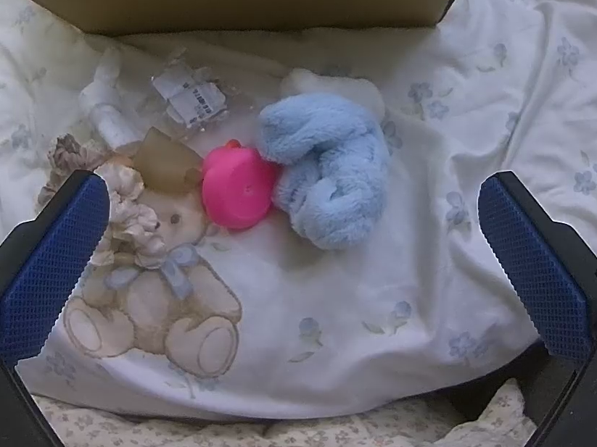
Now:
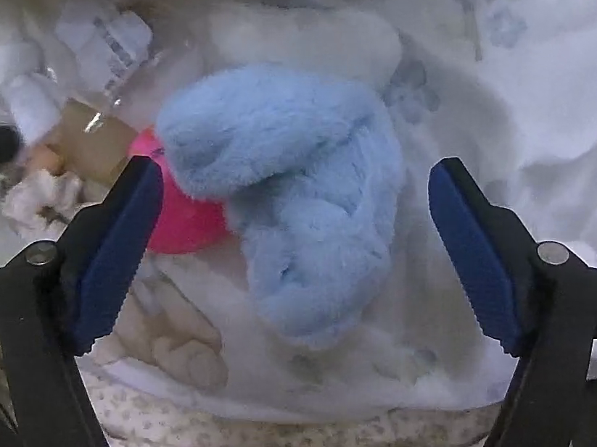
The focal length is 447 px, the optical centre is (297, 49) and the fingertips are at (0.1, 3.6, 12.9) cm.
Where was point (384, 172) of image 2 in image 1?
[382, 153]
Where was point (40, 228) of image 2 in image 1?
[116, 200]
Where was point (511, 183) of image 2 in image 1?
[445, 173]
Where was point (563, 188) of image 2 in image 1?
[476, 181]
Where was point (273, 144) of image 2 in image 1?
[332, 123]
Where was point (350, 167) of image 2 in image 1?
[367, 147]
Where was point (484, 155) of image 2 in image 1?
[430, 162]
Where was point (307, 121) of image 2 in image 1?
[348, 116]
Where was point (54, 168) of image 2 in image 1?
[131, 167]
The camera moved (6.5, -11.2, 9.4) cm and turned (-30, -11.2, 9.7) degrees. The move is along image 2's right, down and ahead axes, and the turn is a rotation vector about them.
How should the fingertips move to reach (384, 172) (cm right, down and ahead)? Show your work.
In image 1: (382, 153)
Lens distortion: small
With the camera's turn undone = (382, 153) rotated by (30, 11.2, -9.7) degrees = (480, -113)
Shift in y = -113 - 172 = -285 px
Pixels from centre = -113 - 49 = -162 px
Depth = (focal length * move down - pixels from centre * move ahead) / shift = (447 * (-11.2) - (-162) * 9.4) / (-285) = (-5006.4 - (-1522.8)) / (-285) = -3483.6 / (-285) = 12.2 cm
Right of the camera ≈ 2.5 cm
Down from the camera ≈ 3.5 cm
From the fingertips = (right, down, depth) - fingertips = (2.5, 3.5, 12.2) - (0.1, 3.6, 12.9) = (2.4, -0.1, -0.7) cm
Is that point where the fingertips would close? maybe
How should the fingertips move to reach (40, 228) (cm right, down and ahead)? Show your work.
In image 1: (116, 200)
Lens distortion: large, but it mostly cancels out here
With the camera's turn undone = (116, 200) rotated by (30, 11.2, -9.7) degrees = (224, -23)
Shift in y = -23 - 228 = -251 px
Pixels from centre = -23 - 49 = -72 px
Depth = (focal length * move down - pixels from centre * move ahead) / shift = (447 * (-11.2) - (-72) * 9.4) / (-251) = (-5006.4 - (-676.8)) / (-251) = -4329.6 / (-251) = 17.2 cm
Right of the camera ≈ -12.0 cm
Down from the camera ≈ 8.5 cm
From the fingertips = (right, down, depth) - fingertips = (-12.0, 8.5, 17.2) - (0.1, 3.6, 12.9) = (-12.1, 4.9, 4.3) cm
Is that point where the fingertips would close? no
